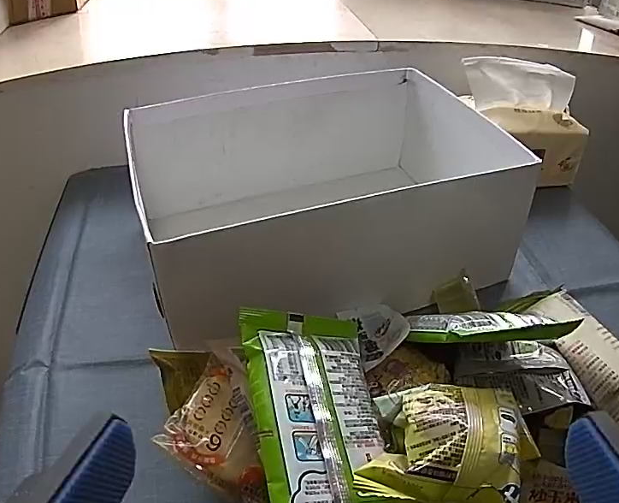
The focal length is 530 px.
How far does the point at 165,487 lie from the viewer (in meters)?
0.294

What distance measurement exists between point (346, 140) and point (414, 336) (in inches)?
10.89

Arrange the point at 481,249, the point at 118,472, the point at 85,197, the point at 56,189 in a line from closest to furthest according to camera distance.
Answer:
the point at 118,472
the point at 481,249
the point at 85,197
the point at 56,189

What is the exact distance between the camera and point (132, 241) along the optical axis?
482mm

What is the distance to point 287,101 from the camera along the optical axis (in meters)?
0.480

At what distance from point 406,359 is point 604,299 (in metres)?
0.216

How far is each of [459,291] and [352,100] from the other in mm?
225

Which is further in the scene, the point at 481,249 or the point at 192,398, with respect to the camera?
the point at 481,249

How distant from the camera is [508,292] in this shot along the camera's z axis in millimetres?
424

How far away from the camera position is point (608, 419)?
0.095 meters

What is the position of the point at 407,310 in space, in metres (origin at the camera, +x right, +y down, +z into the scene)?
(0.076, 0.046, 0.405)

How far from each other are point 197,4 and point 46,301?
0.502 metres

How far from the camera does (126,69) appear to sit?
528 mm

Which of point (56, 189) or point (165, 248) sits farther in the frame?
point (56, 189)

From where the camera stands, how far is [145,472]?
30.1cm

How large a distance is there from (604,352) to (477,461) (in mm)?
150

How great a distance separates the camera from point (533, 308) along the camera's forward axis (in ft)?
1.157

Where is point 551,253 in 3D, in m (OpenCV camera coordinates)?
(0.229, 0.001, 0.464)

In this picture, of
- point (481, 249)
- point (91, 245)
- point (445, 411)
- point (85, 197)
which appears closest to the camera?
point (445, 411)

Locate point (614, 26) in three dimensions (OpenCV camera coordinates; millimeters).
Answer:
(497, -382, 708)

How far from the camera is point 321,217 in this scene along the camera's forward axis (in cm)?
31.6

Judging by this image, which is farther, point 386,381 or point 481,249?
point 481,249

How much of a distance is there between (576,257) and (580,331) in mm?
162
